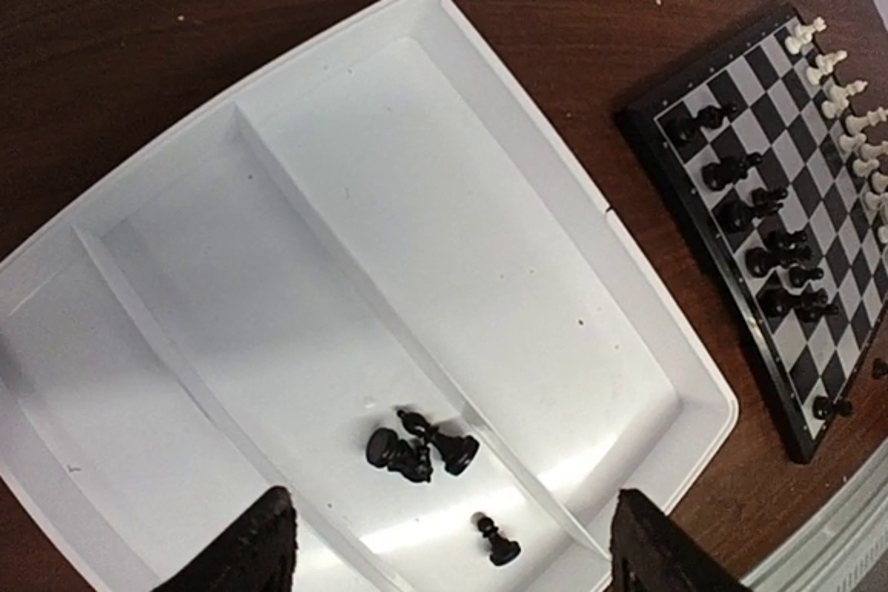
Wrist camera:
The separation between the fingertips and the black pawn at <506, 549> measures 14.7 cm.
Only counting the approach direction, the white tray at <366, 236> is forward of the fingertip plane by 14.6 cm.
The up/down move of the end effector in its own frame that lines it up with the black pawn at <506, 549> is 12.6 cm down.
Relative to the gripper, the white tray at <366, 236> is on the left.
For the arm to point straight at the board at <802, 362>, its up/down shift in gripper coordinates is 10.4 cm down.
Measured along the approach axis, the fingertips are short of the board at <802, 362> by 17.7 cm.
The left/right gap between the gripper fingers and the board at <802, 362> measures 23.9 cm to the right.
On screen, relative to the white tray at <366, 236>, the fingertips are lower.
